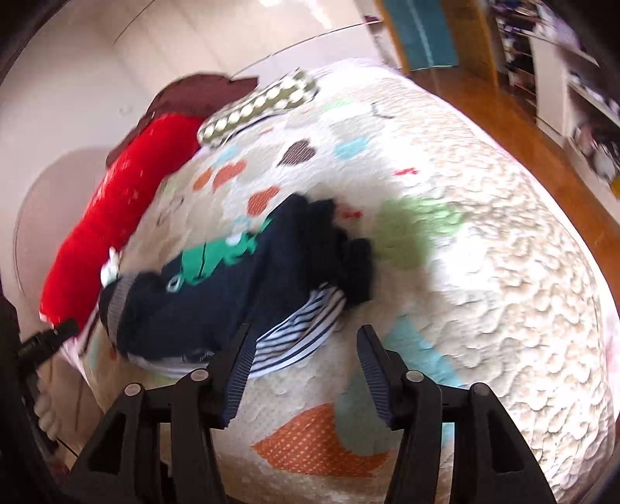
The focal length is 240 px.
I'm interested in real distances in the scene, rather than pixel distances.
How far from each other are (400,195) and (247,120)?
615 millimetres

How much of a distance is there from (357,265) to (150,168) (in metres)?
0.824

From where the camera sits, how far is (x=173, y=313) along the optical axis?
22.5cm

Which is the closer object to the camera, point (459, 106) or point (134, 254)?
point (134, 254)

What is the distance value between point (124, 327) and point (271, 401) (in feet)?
0.796

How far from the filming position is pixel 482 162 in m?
0.188

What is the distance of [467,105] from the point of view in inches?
46.87

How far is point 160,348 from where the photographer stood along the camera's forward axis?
212 millimetres

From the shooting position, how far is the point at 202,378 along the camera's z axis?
0.072 m

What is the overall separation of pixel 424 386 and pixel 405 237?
0.139m

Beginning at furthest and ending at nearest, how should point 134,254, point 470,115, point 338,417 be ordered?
point 470,115 → point 134,254 → point 338,417

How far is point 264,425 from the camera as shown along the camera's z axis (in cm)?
15.1

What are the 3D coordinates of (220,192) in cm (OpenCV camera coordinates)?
(-16.1, -14.1, 41.6)

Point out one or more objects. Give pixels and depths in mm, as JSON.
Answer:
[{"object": "pants", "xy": [248, 279], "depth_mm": 194}]

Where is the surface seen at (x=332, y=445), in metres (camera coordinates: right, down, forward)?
(0.018, 0.119, 0.127)

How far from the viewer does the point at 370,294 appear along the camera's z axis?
17.0 centimetres

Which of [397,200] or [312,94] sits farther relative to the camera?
[312,94]

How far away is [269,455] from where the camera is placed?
0.457 ft
